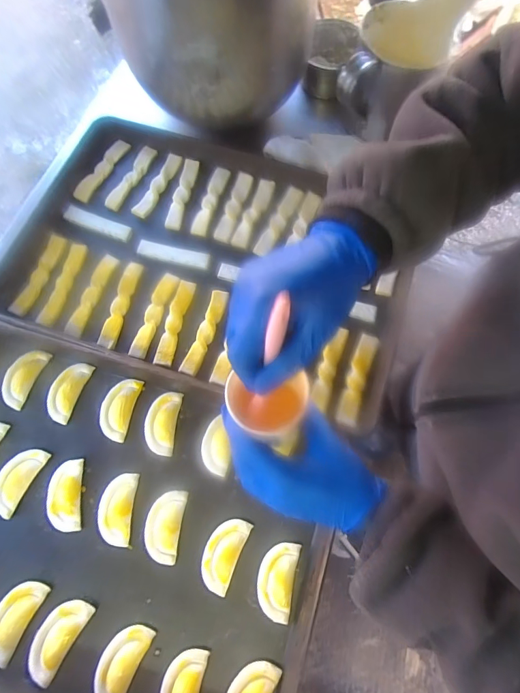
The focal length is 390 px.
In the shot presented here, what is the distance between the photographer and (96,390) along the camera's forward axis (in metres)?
0.58

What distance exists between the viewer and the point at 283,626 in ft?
1.59

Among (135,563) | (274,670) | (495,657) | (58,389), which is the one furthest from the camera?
(58,389)

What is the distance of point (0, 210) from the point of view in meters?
2.29

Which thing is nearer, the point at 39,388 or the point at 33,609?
the point at 33,609

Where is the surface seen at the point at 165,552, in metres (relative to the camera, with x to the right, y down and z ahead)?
(-0.117, 0.256, 0.510)

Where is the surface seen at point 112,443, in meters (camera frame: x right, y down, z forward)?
(-0.203, 0.134, 0.563)

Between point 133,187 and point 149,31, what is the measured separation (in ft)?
0.76

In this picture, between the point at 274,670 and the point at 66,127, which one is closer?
the point at 274,670

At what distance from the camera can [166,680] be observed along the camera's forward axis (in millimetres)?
470

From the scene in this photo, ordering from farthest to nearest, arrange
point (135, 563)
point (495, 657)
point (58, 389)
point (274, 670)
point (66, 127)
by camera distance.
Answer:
point (66, 127)
point (58, 389)
point (135, 563)
point (274, 670)
point (495, 657)

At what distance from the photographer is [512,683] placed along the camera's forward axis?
0.842 ft

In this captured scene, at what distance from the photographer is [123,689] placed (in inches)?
18.29

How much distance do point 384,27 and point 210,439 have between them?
0.71m

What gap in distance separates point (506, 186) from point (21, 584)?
682mm

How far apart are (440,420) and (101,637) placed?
1.553 feet

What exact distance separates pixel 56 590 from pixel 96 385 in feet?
0.83

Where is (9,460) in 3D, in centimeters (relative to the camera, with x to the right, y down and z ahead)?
(-33.0, 15.0, 54.6)

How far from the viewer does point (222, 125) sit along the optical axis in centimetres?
65.6

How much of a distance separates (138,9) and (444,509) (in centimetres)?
64.1

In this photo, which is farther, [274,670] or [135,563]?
[135,563]

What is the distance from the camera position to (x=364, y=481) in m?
0.34

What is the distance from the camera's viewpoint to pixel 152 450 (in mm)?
554
